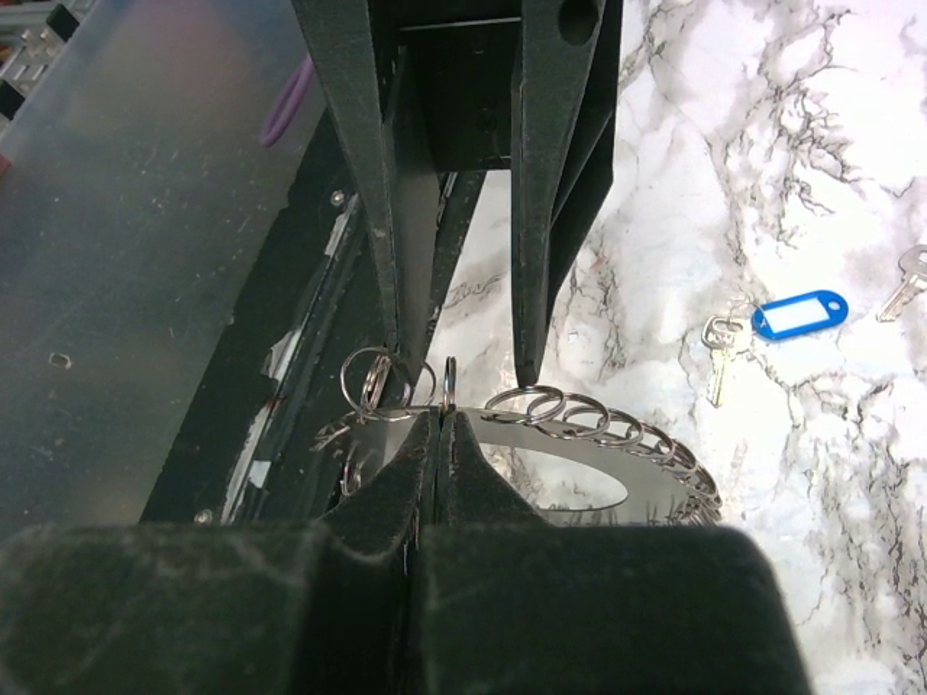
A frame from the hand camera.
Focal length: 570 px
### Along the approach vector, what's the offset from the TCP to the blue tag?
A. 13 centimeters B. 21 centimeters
A. 13 centimeters

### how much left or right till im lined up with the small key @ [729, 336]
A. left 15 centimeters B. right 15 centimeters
B. right 15 centimeters

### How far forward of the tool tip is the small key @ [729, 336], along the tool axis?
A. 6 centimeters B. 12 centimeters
B. 12 centimeters

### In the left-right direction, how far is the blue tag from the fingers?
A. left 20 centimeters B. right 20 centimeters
B. right 20 centimeters

